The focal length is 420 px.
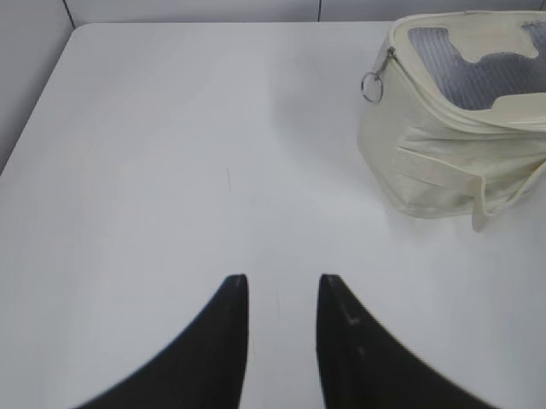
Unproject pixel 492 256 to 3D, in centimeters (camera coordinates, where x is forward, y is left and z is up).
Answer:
(40.3, -20.9, -6.3)

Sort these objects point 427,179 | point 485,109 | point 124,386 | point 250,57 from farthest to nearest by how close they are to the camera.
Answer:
point 250,57 > point 427,179 > point 485,109 > point 124,386

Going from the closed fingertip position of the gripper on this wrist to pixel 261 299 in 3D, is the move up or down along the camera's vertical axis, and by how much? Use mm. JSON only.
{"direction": "down", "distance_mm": 61}

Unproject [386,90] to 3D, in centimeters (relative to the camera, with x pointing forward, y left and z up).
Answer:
(39.4, -10.6, 9.3)

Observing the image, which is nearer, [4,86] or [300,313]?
[300,313]

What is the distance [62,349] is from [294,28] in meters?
0.535

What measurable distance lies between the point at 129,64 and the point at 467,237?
0.483 m

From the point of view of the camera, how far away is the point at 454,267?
0.395m

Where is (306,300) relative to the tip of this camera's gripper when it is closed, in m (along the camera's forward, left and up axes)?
(0.251, -0.027, -0.062)

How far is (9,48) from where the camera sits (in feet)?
1.665

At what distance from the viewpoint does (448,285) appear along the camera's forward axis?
0.384 meters

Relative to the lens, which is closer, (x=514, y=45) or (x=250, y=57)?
(x=514, y=45)

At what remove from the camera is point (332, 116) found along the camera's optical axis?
0.528 meters

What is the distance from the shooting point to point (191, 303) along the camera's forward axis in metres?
0.367

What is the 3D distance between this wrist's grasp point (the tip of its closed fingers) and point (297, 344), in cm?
24.5

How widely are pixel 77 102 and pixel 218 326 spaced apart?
1.719 ft

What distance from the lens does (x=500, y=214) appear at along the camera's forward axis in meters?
0.436

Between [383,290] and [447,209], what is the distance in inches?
4.40

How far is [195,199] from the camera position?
440 millimetres

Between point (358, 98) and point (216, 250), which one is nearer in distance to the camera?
point (216, 250)

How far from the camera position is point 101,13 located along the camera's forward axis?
0.657m

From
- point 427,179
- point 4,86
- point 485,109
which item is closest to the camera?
point 485,109

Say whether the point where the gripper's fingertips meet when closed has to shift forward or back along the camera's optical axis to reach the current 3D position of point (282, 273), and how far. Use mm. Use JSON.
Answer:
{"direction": "forward", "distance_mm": 267}

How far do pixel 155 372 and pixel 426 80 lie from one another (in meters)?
0.334

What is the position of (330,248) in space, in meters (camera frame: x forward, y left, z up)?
(0.405, -0.056, -0.056)

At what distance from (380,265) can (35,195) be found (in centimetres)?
35.6

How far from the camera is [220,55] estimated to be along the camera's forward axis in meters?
0.606
